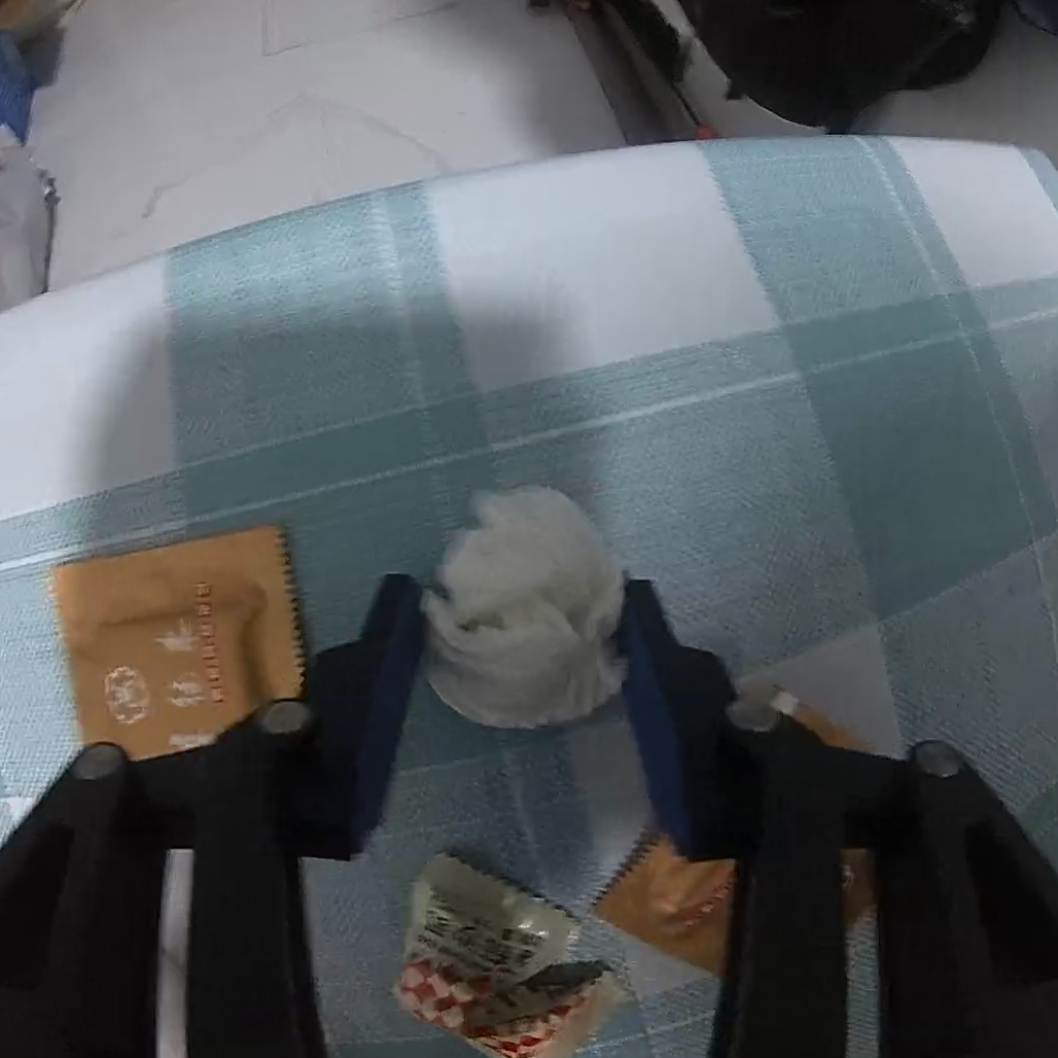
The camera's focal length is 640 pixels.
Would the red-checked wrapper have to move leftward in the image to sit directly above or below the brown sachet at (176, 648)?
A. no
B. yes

B

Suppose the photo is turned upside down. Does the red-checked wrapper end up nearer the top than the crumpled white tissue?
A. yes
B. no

A

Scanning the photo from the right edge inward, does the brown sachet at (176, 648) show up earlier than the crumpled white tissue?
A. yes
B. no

B

